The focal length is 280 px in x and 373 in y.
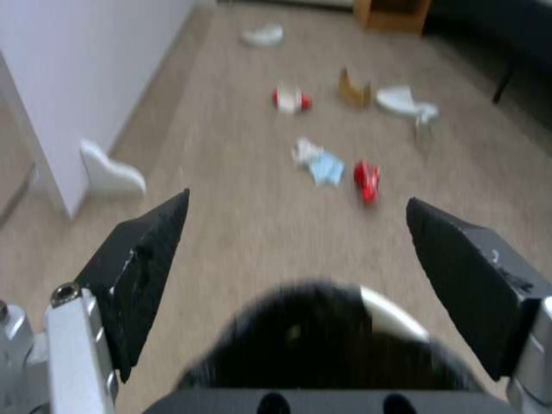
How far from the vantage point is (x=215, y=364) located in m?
0.23

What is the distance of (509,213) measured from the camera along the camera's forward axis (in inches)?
33.96

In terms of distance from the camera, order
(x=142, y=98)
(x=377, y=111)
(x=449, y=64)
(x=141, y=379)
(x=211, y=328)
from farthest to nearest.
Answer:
(x=449, y=64) → (x=377, y=111) → (x=142, y=98) → (x=211, y=328) → (x=141, y=379)

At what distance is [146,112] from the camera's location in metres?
1.00

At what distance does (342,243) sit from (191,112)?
65.5 centimetres

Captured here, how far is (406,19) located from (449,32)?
1.232 ft

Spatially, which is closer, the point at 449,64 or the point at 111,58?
the point at 111,58

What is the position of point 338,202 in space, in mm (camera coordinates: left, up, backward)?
(-185, 10, -817)

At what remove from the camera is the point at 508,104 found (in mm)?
1334

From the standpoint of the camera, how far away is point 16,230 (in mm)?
648

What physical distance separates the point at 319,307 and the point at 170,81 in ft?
3.59

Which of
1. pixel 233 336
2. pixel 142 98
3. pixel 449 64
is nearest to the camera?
pixel 233 336

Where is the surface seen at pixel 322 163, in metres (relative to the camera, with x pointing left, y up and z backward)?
(-0.151, 0.104, -0.905)

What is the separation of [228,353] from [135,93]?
0.95m

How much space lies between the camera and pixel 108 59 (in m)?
0.80

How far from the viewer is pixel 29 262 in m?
0.60

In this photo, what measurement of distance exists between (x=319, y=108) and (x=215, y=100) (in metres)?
0.42

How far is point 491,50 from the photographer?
5.785 ft

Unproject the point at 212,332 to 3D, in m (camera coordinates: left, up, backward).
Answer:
(0.122, -0.184, -0.545)

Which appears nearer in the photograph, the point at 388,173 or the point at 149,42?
the point at 388,173

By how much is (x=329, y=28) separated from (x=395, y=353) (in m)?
1.81

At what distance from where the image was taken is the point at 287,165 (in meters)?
0.90

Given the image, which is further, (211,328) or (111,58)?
(111,58)
